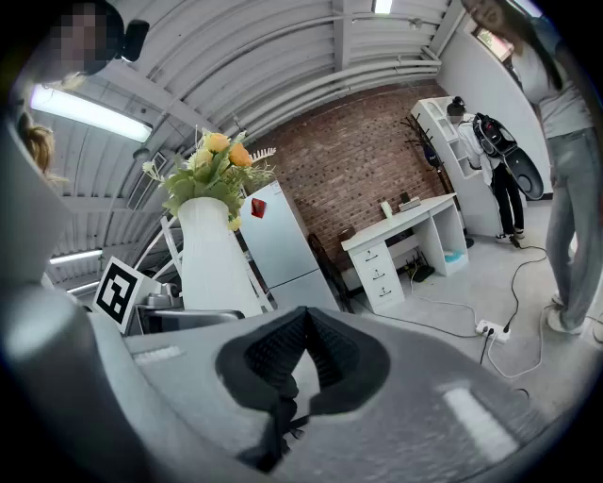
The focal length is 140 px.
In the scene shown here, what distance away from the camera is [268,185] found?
1202mm

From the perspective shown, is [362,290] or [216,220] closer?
[216,220]

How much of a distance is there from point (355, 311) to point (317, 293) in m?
0.589

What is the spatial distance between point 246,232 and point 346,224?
117.0cm

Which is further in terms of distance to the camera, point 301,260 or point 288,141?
point 288,141

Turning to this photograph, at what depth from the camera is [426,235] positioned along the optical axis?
4.035ft

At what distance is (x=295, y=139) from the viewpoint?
1716 mm

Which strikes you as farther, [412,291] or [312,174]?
[312,174]

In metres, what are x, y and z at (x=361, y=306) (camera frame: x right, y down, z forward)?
(0.664, 0.762, 1.480)

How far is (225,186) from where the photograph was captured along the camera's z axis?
189 millimetres

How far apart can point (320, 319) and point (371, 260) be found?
1267mm

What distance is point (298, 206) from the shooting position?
5.952 feet

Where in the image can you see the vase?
(212, 259)

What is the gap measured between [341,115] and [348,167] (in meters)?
0.801

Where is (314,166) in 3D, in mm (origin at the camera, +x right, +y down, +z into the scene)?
(142, -942, 1721)

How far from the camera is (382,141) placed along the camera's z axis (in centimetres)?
152.2

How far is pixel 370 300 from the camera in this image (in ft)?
4.045

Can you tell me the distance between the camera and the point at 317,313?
0.093 metres
